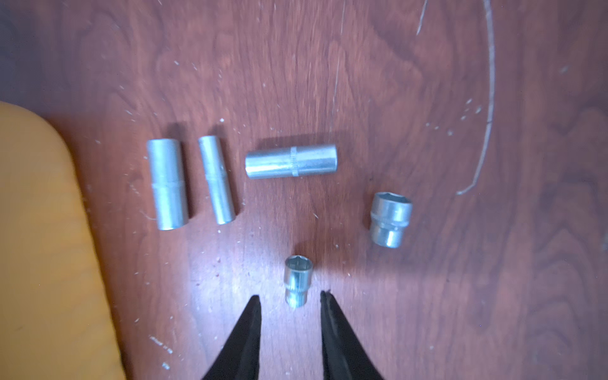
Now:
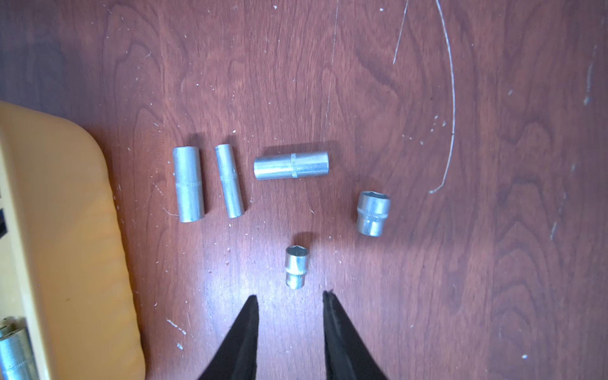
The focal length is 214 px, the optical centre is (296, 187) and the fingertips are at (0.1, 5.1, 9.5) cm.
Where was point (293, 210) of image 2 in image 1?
[294, 214]
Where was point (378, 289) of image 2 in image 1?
[393, 306]
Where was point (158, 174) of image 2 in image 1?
[133, 172]
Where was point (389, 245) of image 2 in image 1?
[407, 255]
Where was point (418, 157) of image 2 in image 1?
[445, 151]
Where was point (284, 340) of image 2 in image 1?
[284, 360]
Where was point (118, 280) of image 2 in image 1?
[91, 295]
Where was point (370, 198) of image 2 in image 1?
[387, 201]
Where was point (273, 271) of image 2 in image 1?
[270, 284]
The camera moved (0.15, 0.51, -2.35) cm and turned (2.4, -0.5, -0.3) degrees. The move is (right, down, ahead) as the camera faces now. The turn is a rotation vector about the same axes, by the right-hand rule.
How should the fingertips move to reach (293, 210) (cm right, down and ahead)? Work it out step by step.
Same point in image 1: (294, 214)
Lens distortion: small
With the camera's turn undone = (294, 214) rotated by (-2.4, 0.5, 0.3) degrees = (296, 223)
Shift in y = 223 - 210 = 13 px
Pixels from centre = 223 - 187 = 36 px
Depth = (focal length * move down - pixels from centre * move ahead) / shift = (214 * 0.51 - 36 * (-2.35)) / 13 = (109.14 - (-84.6)) / 13 = 193.74 / 13 = 14.9 cm
Right of the camera = (x - centre x) * depth / focal length = (293 - 296) * 14.9 / 214 = -0.2 cm
Down from the camera = (y - centre y) * depth / focal length = (210 - 187) * 14.9 / 214 = 1.6 cm
From the fingertips = (right, down, depth) - fingertips = (-0.2, 1.6, 14.9) - (0.1, 5.1, 9.5) = (-0.3, -3.5, 5.4) cm
Would closing now pinch that exact spot? no
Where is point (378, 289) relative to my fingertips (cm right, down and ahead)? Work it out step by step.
Same point in image 1: (393, 306)
Lens distortion: small
With the camera's turn undone = (393, 306) rotated by (-2.4, 0.5, 0.3) degrees = (397, 319)
Shift in y = 319 - 289 = 30 px
Pixels from centre = 319 - 187 = 132 px
Depth = (focal length * move down - pixels from centre * move ahead) / shift = (214 * 0.51 - 132 * (-2.35)) / 30 = (109.14 - (-310.2)) / 30 = 419.34 / 30 = 14.0 cm
Right of the camera ~ 5.4 cm
Down from the camera ~ 6.3 cm
From the fingertips = (right, down, depth) - fingertips = (5.4, 6.3, 14.0) - (0.1, 5.1, 9.5) = (5.3, 1.2, 4.5) cm
Would closing now pinch that exact spot? no
